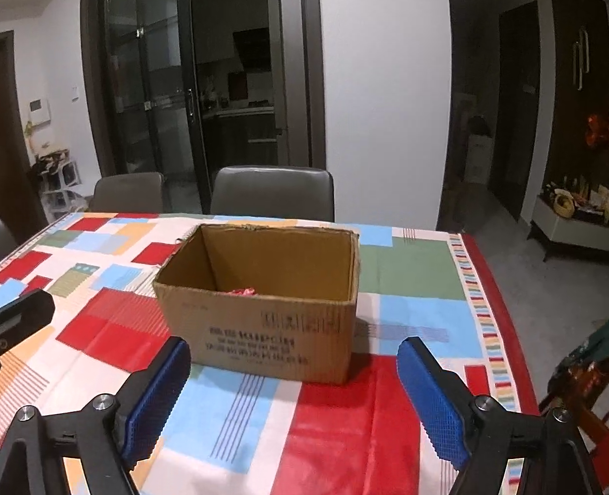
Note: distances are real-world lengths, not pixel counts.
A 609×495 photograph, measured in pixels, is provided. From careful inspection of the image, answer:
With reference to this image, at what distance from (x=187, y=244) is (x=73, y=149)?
2146 mm

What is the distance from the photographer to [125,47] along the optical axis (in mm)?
1377

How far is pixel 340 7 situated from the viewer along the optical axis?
1.051m

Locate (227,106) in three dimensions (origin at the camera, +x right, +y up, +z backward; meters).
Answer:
(-1.012, 1.898, -3.668)

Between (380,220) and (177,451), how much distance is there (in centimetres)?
146.5

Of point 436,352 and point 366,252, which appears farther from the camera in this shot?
point 366,252

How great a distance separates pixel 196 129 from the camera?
159.2 centimetres

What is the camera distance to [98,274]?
0.607 metres

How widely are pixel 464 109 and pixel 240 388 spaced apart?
372.1cm

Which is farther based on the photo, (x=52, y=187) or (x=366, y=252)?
(x=52, y=187)

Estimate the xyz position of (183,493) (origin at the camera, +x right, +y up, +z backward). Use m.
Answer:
(-0.131, -0.271, -0.234)

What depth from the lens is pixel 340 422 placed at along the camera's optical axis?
1.056 feet

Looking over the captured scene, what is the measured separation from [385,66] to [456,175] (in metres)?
2.440

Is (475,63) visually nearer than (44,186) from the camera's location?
No

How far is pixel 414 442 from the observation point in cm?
28.8

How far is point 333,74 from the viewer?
1238 mm

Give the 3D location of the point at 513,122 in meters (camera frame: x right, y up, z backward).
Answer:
(2.143, 1.280, -2.378)

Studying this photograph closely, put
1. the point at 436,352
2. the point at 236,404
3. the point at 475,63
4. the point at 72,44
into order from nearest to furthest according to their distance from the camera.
1. the point at 236,404
2. the point at 436,352
3. the point at 72,44
4. the point at 475,63

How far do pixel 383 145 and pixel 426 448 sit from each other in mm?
1332

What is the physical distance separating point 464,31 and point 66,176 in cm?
422.6

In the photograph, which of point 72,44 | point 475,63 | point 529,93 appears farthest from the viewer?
point 475,63

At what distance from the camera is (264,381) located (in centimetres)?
38.0

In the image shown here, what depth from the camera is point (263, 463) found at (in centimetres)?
27.6
